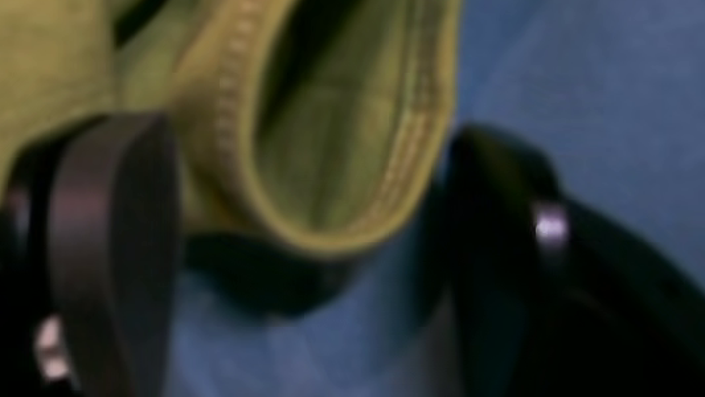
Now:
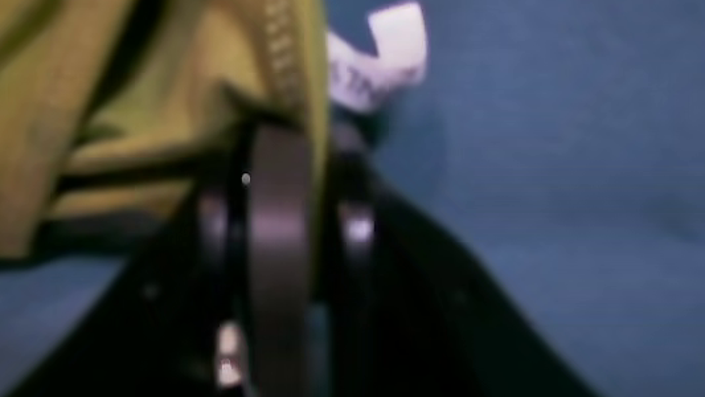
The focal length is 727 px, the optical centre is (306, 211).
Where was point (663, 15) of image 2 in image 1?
out of view
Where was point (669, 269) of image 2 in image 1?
out of view
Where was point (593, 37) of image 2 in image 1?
out of view
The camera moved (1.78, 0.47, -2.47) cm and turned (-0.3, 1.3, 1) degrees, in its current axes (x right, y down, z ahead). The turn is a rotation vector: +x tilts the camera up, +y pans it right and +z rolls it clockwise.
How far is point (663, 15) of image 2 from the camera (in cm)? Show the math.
In image 1: out of view, so can't triangulate
Estimated depth ~ 11.8 cm
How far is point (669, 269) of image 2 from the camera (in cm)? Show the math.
In image 1: out of view, so can't triangulate
Estimated depth ~ 11.5 cm
